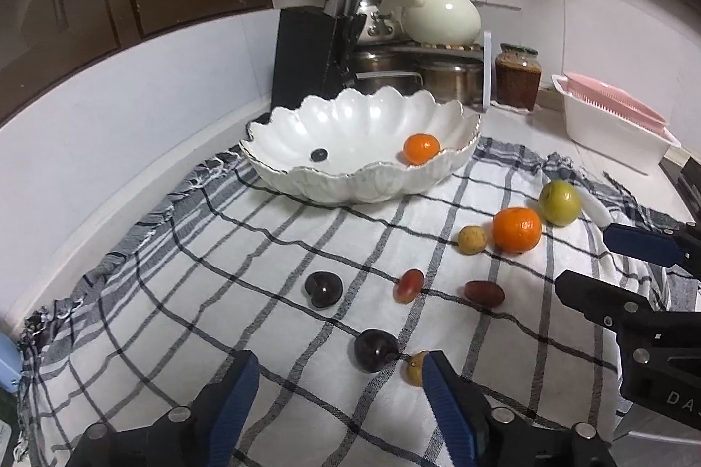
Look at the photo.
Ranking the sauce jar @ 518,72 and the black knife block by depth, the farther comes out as the sauce jar.
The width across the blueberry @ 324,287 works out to 26mm.
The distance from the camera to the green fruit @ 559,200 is 233mm.
